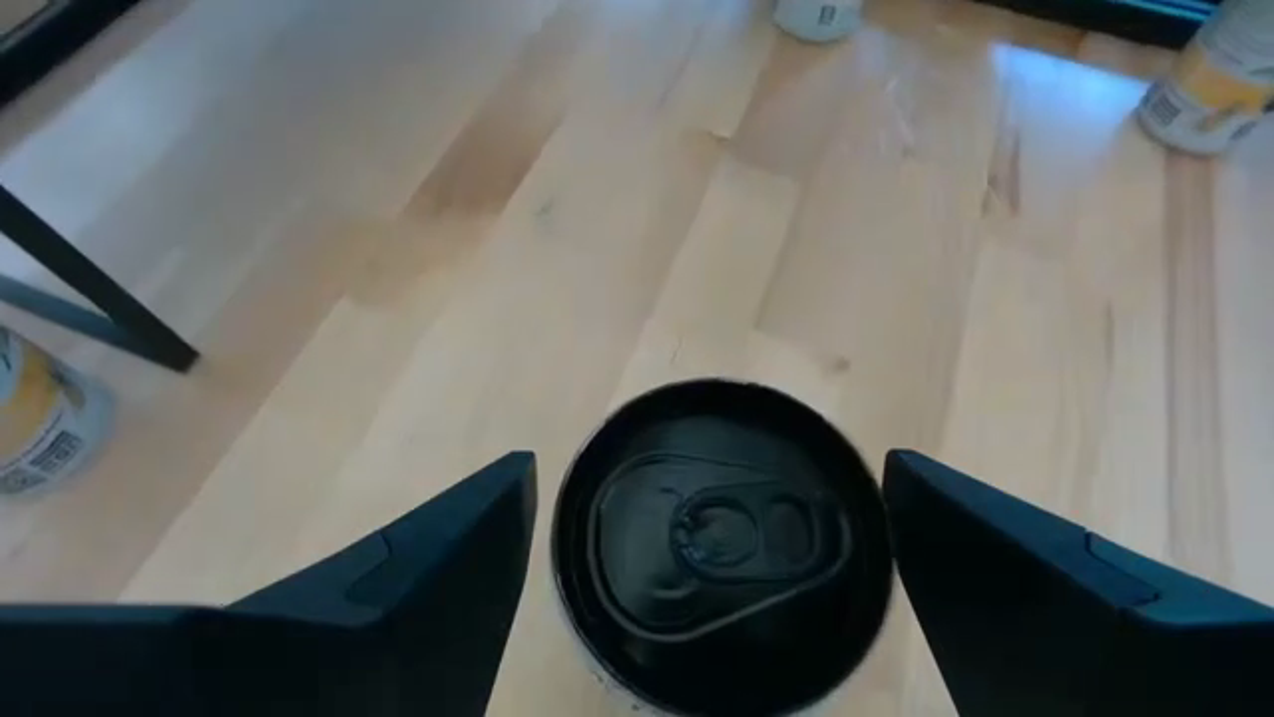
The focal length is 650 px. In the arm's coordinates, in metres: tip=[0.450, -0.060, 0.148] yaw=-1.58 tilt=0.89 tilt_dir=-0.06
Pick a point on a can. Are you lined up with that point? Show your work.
Can: pixel (1205, 106)
Spot straight below the gripper: (701, 480)
Gap right in the image ≈ 0.302 m
Gap up in the image ≈ 0.259 m
Image right, in the arm's axes = (cos(yaw), sin(yaw)) = (cos(-1.58), sin(-1.58)) = (-0.009, -1.000)
Image up, in the arm's axes = (-sin(yaw), cos(yaw)) = (1.000, -0.009)
Move = gap right · image right + gap up · image up = 0.302 · (-0.009, -1.000) + 0.259 · (1.000, -0.009) = (0.256, -0.304) m
New position = tip + move = (0.450, -0.060) + (0.256, -0.304) = (0.706, -0.364) m
Length of the move = √(0.256² + (-0.304)²) = 0.397 m
Lined up (within 0.02 m)? 0.397 ≥ 0.02, so no
